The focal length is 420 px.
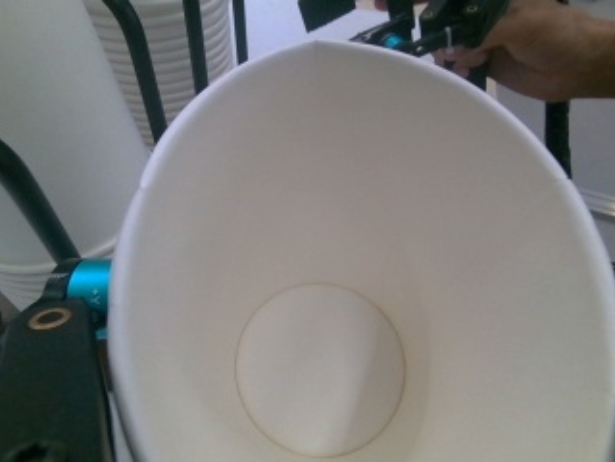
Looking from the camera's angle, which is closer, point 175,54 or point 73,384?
point 73,384

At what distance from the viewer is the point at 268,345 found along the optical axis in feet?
0.425

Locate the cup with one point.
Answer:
(348, 241)

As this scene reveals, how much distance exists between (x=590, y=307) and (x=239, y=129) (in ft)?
0.236

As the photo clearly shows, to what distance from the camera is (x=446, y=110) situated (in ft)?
0.283

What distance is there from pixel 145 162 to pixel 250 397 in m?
0.094

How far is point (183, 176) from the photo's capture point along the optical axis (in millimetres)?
79

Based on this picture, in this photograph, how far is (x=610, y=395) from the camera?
6.3 centimetres

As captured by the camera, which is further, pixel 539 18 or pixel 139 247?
pixel 539 18

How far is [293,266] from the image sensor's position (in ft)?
0.429

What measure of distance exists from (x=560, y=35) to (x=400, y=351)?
0.259m

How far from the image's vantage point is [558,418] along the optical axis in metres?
0.070

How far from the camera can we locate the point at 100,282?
0.075m

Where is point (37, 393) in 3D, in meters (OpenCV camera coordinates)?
(-0.035, 0.021, 0.052)

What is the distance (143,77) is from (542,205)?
13.1cm

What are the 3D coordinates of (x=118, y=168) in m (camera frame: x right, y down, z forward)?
(-0.064, -0.021, 0.139)

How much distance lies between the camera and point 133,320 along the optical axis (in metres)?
0.067
